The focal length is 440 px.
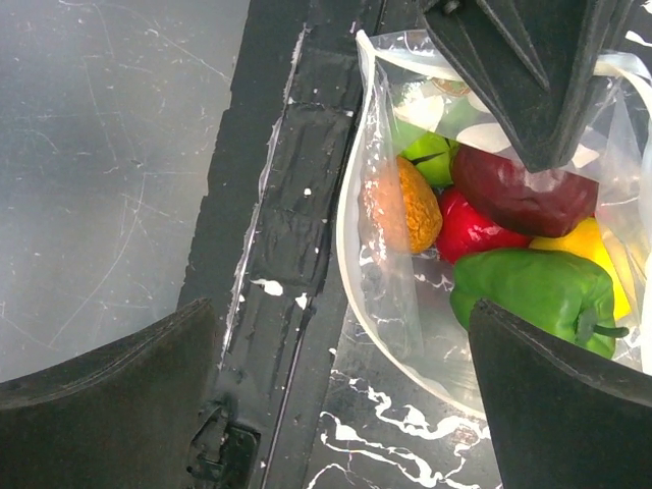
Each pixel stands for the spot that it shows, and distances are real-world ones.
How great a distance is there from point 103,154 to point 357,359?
12.24 inches

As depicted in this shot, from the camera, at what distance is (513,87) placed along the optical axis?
16.1 centimetres

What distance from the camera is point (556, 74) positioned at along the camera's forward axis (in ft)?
0.484

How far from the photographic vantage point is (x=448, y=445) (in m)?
0.361

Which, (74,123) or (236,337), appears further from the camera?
(74,123)

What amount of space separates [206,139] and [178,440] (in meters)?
0.339

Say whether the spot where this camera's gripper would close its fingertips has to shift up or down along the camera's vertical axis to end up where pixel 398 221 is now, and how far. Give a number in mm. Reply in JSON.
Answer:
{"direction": "up", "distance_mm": 32}

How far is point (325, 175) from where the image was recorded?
392 mm

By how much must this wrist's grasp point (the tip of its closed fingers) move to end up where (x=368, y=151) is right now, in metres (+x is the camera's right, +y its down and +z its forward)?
(0.013, -0.060, 0.039)

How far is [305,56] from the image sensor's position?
396 mm

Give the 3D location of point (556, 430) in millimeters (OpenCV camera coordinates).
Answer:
(45, 37, 84)

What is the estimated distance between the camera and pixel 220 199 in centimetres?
40.8

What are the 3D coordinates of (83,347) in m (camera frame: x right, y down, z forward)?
(-0.235, 0.100, 0.436)

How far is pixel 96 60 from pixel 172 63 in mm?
83

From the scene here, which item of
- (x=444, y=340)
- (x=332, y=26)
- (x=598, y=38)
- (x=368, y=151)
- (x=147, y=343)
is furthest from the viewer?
(x=332, y=26)

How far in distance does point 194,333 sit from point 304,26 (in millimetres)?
347

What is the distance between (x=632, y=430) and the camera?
61 millimetres

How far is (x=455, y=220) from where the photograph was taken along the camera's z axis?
29.3 centimetres

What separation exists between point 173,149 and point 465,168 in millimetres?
284

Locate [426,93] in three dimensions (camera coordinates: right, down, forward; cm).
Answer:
(4.6, -6.9, 20.0)

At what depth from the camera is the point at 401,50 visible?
0.174m

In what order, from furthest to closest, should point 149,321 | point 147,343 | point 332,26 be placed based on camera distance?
point 149,321, point 332,26, point 147,343

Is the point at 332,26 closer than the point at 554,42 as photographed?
No

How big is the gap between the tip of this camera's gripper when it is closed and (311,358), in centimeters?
25.7

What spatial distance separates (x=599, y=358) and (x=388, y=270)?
12.5 centimetres

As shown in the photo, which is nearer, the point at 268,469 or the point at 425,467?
the point at 425,467

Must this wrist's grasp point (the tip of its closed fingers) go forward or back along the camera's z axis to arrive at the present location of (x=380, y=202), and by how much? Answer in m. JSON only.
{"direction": "forward", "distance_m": 0.054}
